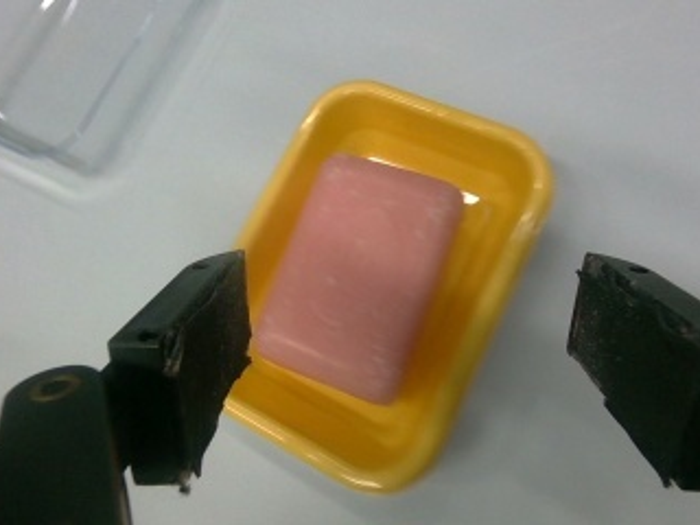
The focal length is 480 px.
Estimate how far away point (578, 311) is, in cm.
9.8
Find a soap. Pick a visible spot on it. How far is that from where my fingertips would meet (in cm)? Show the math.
Where the fingertips would meet: at (400, 289), depth: about 11.2 cm
Soap: at (359, 272), depth: about 15.3 cm
Forward = object depth - fingertip depth = 15.3 - 11.2 = 4.1 cm
Right of the fingertips: about -1.0 cm
Down from the fingertips: about -0.3 cm
Distance = sqrt(forward^2 + right^2 + down^2) = sqrt(4.1^2 + (-1.0)^2 + (-0.3)^2) = 4.2 cm
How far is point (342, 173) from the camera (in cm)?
16.3
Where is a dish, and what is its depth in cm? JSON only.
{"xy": [510, 143], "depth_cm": 16.1}
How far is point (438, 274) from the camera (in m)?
0.152
